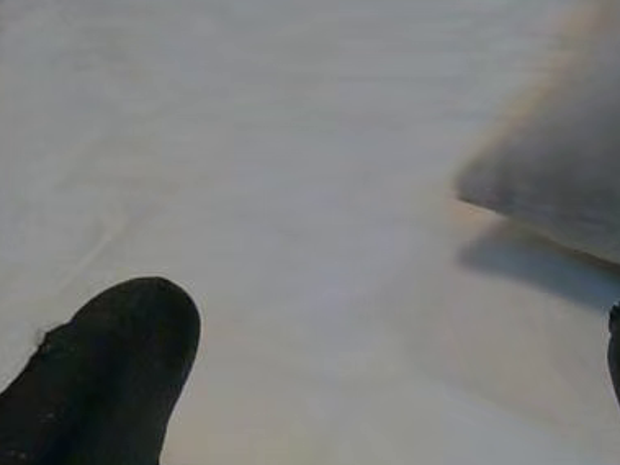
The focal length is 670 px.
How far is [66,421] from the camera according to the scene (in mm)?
66

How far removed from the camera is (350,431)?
1.080 ft

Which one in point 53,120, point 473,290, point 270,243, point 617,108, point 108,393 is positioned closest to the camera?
point 108,393

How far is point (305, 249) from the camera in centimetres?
42.6

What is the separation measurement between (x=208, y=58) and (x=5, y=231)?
24.0cm

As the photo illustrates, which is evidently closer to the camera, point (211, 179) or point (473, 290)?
point (473, 290)

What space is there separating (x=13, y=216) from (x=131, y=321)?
0.51 m

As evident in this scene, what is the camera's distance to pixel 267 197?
0.47 m

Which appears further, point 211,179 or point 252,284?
point 211,179

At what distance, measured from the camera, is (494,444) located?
30.3 centimetres

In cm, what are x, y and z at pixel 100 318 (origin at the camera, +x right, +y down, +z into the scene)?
(-2.7, 1.1, 8.7)

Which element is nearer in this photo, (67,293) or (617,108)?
(617,108)

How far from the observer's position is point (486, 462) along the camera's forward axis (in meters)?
0.30

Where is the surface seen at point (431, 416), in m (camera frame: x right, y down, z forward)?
(0.060, 0.091, 0.322)

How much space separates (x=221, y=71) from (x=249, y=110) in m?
0.08

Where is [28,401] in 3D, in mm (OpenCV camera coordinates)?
(-29, 17, 69)

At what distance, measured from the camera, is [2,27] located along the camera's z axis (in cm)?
83.8

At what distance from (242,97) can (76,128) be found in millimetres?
160

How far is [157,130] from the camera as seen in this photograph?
0.57 meters

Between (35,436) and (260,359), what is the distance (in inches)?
12.48

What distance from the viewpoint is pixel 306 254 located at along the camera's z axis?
0.42m

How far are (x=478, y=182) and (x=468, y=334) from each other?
0.08m

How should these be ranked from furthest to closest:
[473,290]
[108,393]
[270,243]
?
[270,243] > [473,290] > [108,393]
